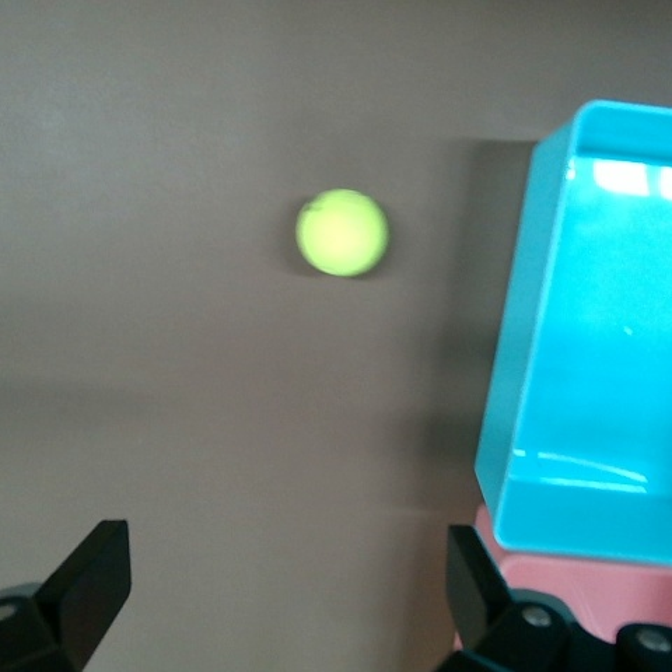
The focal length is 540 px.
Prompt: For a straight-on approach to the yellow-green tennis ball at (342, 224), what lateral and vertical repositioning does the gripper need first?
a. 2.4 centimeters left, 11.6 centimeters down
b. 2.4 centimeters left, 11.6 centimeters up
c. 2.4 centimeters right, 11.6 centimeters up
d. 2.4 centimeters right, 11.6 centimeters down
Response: c.

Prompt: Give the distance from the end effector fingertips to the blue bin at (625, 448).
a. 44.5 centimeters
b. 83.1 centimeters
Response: a.

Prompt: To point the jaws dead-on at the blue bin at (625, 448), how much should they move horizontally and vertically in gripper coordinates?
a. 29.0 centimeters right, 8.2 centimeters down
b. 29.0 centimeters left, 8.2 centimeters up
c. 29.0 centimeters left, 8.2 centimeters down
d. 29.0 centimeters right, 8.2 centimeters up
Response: a.

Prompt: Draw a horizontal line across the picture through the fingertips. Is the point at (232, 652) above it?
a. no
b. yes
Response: a.

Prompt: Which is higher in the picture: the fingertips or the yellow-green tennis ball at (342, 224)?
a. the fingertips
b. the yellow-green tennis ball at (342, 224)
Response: b.

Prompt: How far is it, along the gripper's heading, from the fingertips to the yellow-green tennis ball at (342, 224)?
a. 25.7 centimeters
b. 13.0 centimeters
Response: a.

